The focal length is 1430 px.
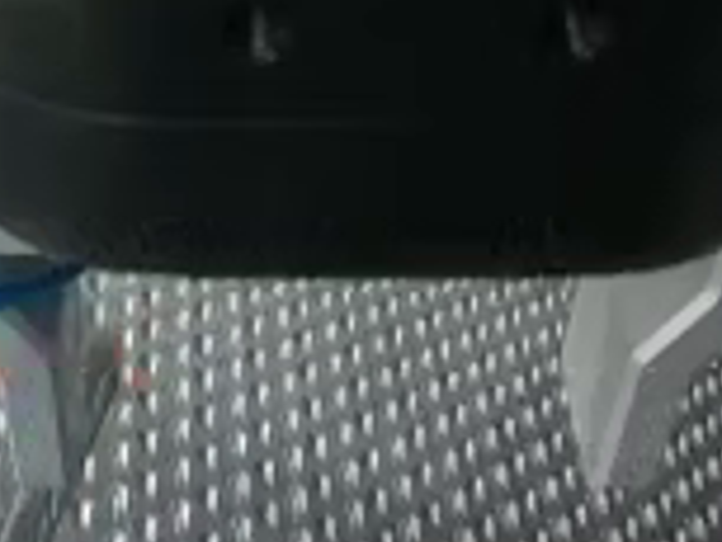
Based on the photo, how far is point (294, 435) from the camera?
48.6 centimetres

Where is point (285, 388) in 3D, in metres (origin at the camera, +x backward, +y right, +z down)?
(-0.507, -0.027, 0.042)

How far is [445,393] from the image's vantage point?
0.55 metres

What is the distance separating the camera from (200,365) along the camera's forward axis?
19.58 inches

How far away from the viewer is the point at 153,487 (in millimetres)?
436

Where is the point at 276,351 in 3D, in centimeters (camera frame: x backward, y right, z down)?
(-52.2, -3.1, 2.9)

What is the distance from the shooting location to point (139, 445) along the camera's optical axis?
1.469 ft

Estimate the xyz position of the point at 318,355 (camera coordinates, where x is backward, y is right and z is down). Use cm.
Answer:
(-53.2, -1.6, 3.1)

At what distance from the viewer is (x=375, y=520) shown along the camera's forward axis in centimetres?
46.5

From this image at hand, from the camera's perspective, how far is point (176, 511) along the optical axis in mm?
433

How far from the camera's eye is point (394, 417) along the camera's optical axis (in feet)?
1.71

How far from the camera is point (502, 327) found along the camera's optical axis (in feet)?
1.99
